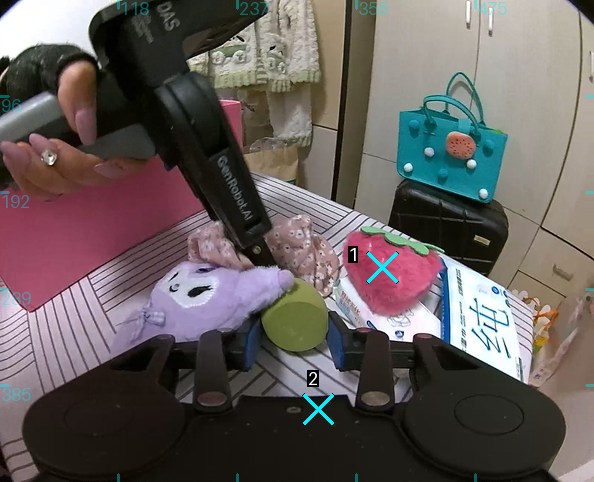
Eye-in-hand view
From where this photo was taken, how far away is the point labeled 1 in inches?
Approx. 5.8 in.
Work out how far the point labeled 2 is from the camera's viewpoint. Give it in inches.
Approx. 2.2 in.
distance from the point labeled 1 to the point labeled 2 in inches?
Approx. 4.1 in.
